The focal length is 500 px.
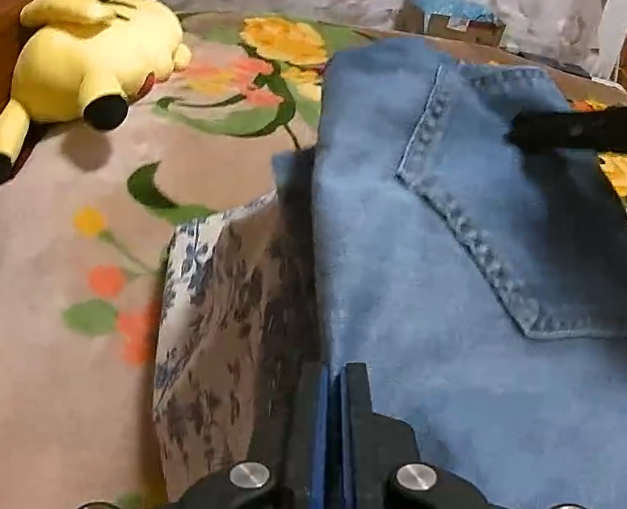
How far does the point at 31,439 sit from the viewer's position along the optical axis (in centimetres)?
37.4

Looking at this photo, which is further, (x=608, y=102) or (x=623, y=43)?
(x=623, y=43)

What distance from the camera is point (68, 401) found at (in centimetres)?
40.2

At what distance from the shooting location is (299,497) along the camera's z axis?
76mm

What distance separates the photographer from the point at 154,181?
56.9cm

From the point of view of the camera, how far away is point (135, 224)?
524mm

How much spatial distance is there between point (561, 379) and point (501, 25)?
5.844 feet

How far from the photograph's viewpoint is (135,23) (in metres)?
0.737

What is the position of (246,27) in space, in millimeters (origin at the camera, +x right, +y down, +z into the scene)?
(-157, -515, 1052)

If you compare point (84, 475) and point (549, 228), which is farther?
point (84, 475)

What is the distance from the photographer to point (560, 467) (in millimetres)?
118

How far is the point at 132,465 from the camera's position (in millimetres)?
374

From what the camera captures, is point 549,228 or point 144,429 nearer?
point 549,228

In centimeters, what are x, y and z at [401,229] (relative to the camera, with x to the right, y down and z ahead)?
(3.1, -0.9, 17.4)

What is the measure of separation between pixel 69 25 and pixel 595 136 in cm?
70.0

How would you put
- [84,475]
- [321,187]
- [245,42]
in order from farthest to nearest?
1. [245,42]
2. [84,475]
3. [321,187]

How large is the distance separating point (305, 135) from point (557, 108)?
0.571 meters

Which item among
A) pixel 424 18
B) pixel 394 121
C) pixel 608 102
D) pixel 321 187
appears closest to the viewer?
pixel 321 187

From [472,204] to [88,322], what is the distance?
0.396m

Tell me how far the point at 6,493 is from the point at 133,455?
0.416 feet

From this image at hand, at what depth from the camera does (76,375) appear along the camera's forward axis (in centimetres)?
41.8

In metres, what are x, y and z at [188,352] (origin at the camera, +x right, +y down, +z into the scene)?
(-0.086, 0.067, 0.334)

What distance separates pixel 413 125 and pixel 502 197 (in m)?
0.050
